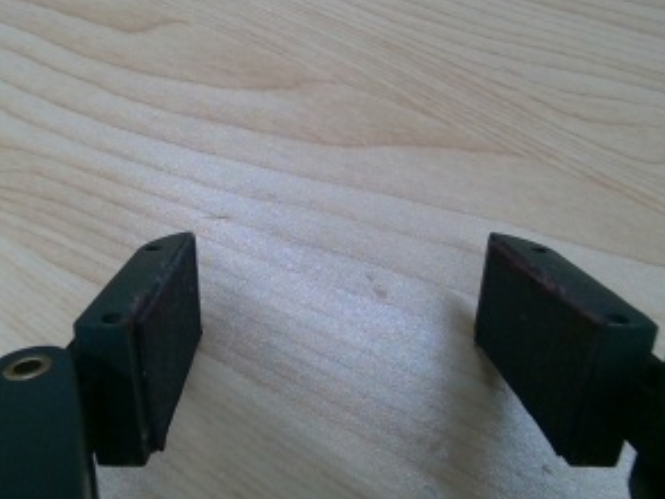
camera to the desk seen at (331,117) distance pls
14.1 cm
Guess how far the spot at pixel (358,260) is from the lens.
12.1 cm
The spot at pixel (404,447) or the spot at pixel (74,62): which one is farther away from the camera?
the spot at pixel (74,62)
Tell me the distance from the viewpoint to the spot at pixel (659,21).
16.8 cm
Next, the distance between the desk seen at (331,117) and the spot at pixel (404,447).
8.8 cm
